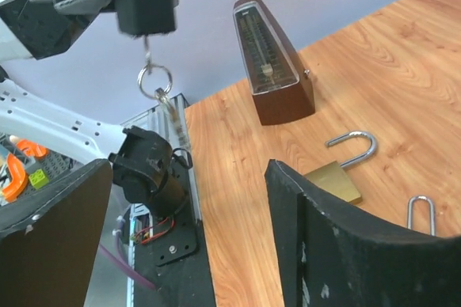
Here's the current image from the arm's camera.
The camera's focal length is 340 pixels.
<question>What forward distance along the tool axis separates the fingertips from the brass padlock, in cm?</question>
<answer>15.1</answer>
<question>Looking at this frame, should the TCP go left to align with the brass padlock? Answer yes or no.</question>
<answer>no</answer>
